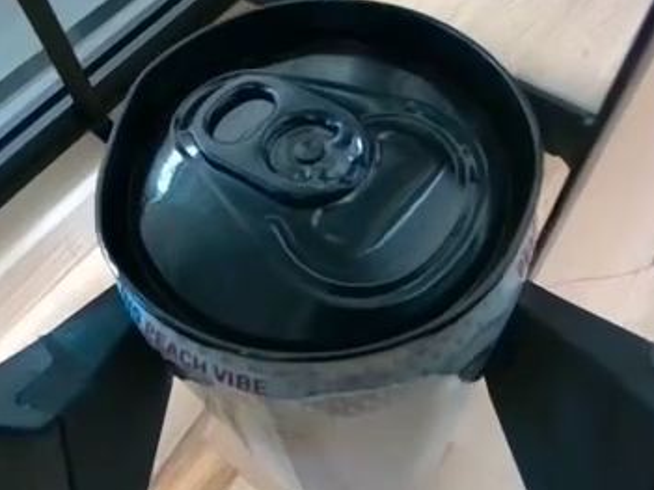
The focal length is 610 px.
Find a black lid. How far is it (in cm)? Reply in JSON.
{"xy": [312, 189], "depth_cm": 7.8}
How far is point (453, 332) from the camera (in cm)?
7.3
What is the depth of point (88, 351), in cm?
7.2
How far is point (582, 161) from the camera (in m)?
0.09
